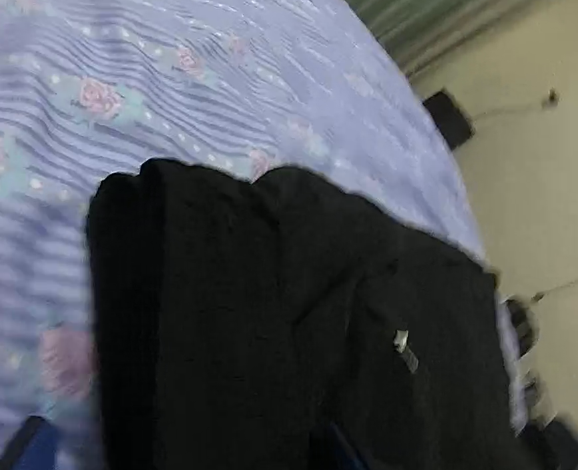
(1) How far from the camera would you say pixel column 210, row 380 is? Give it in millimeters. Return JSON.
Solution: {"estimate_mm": 100}
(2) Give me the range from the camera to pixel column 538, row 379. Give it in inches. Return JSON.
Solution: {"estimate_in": 68.0}
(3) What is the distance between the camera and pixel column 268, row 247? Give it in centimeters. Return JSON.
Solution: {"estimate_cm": 14.1}
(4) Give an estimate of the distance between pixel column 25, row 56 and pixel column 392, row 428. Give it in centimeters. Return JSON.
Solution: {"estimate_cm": 20.0}
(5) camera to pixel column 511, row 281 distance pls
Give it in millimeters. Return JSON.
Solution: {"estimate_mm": 2023}
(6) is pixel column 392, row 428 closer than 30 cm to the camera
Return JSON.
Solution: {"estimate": true}
